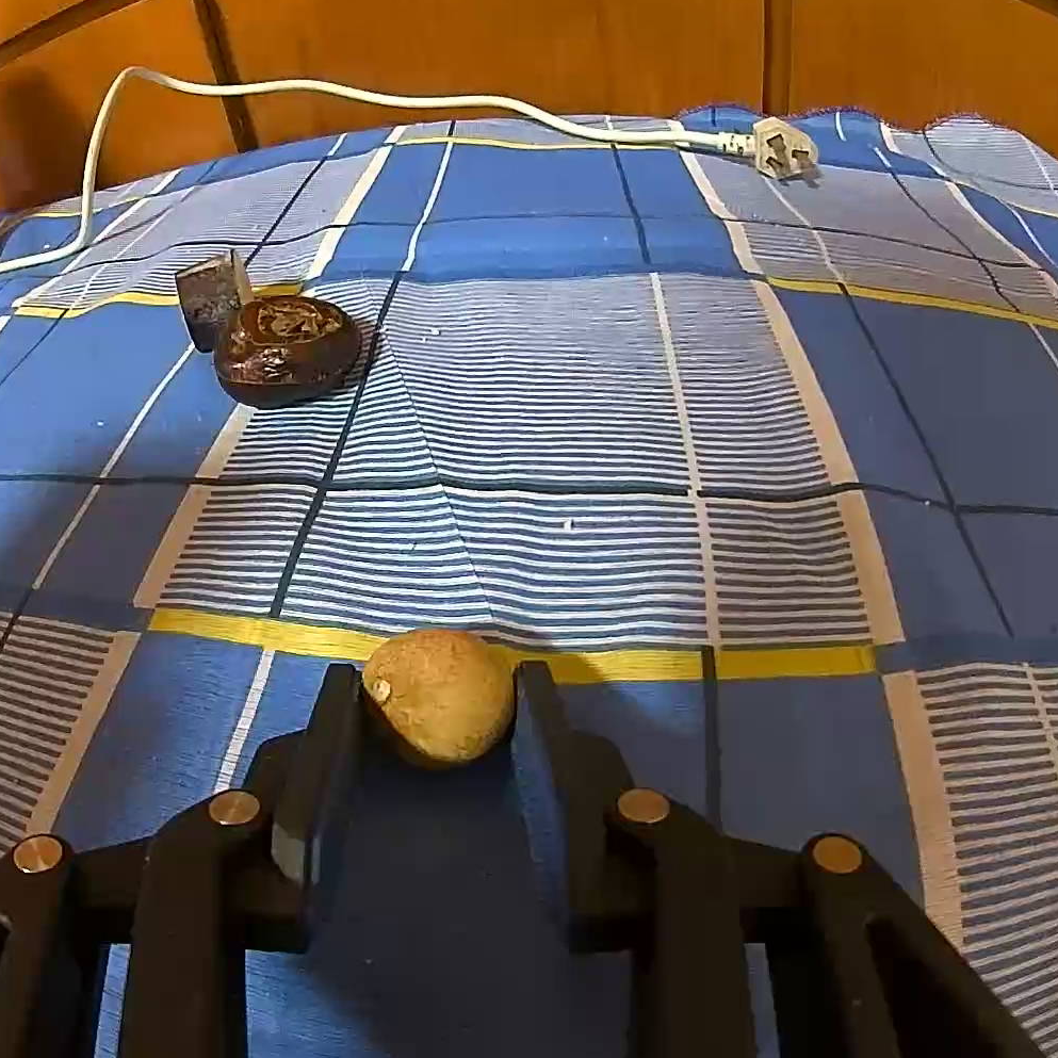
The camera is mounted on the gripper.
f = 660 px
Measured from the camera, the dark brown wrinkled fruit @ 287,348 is 18.5 cm away.
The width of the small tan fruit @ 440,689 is 2.2 cm.
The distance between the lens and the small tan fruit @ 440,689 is 10.6 cm.
